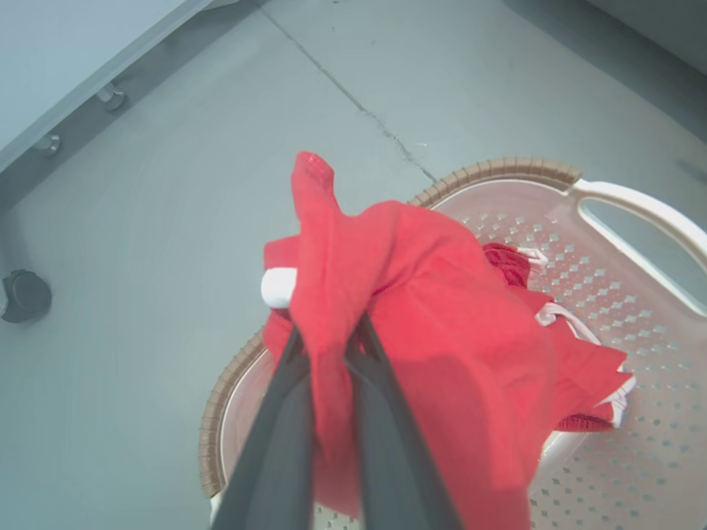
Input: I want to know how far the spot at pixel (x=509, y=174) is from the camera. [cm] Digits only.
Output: 23.1
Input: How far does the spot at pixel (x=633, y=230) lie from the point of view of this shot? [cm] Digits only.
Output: 35.9
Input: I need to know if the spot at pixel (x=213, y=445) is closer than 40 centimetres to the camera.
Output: yes
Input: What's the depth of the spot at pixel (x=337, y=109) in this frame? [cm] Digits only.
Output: 45.5
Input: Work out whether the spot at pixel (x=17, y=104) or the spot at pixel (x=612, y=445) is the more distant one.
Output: spot at pixel (x=17, y=104)
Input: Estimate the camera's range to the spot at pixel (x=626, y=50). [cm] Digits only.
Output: 40.9
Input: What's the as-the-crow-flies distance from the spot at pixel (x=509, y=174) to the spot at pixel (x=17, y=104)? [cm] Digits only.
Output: 54.8
